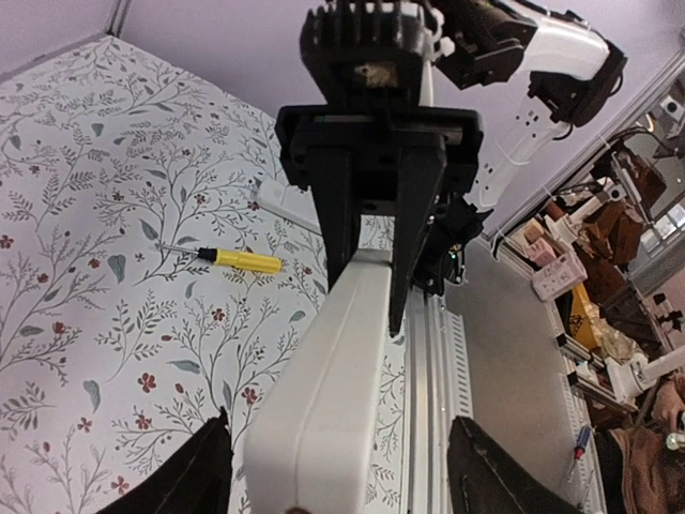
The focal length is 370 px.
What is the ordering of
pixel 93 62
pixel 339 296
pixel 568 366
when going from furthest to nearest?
1. pixel 568 366
2. pixel 93 62
3. pixel 339 296

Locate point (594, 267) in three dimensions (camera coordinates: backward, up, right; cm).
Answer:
(-337.9, -16.9, 283.6)

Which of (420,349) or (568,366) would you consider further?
(568,366)

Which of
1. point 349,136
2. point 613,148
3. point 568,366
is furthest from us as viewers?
point 568,366

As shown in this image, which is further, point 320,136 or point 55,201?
point 55,201

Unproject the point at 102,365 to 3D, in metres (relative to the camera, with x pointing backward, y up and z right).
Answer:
(-0.255, -0.096, -0.200)

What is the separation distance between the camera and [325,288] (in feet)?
1.521

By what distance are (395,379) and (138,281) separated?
12.39 inches

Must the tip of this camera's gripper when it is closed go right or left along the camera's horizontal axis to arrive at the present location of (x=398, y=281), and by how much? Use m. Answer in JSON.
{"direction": "right", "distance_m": 0.024}

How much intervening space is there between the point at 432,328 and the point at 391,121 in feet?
1.400

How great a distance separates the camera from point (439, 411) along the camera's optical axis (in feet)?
1.410

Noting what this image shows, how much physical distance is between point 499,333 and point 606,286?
13.249 ft

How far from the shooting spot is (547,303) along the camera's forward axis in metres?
0.869

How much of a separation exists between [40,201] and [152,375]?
0.226 meters

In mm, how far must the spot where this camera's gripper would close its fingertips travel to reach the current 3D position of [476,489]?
40

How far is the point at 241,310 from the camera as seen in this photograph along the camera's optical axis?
1.224 feet

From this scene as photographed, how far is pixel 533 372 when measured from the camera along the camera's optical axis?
0.622 m

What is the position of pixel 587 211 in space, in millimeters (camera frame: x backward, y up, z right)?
(-1185, 156, 958)

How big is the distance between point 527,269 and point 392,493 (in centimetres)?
78.6

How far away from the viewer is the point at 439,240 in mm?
595

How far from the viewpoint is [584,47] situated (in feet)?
0.889

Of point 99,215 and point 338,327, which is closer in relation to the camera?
point 338,327

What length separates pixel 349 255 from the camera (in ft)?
0.516

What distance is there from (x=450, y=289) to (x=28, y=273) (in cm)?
60.9

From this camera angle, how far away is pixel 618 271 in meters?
3.468

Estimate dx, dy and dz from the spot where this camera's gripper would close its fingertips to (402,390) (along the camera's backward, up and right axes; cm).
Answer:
(-33.0, -11.8, 7.8)

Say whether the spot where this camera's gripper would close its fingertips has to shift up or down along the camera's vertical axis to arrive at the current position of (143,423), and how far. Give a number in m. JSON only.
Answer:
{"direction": "down", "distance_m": 0.088}
